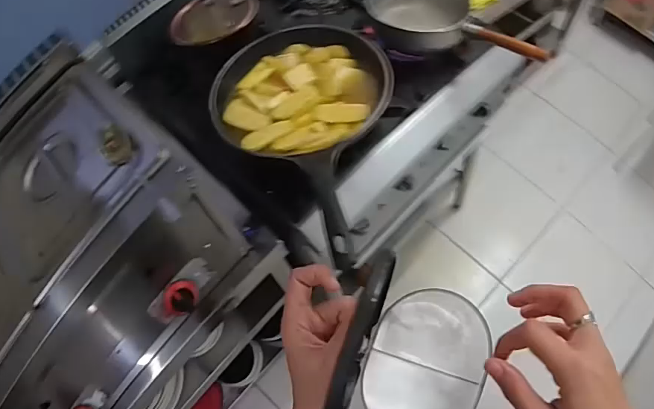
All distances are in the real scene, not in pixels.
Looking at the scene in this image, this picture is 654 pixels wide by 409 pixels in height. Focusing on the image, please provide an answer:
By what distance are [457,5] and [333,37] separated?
9.94 inches

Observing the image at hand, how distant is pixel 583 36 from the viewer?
1.91m

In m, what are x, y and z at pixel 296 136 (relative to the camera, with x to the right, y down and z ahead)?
(-0.049, -0.107, 0.709)

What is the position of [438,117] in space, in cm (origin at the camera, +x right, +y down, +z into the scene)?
(20.7, -16.9, 84.5)

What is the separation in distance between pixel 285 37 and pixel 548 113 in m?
1.36

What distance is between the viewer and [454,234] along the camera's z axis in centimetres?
153.4

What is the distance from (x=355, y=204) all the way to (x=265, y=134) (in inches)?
7.56

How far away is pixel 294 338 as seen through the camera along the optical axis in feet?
1.09

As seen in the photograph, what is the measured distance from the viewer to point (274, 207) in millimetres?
781

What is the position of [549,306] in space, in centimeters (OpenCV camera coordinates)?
(14.8, 6.6, 27.4)

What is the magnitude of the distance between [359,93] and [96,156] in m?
0.42

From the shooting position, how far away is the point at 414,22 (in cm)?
80.5

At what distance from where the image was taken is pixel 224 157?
0.83 metres

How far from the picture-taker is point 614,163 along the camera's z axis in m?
1.59

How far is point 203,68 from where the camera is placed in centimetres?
92.8

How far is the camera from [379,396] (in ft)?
1.15
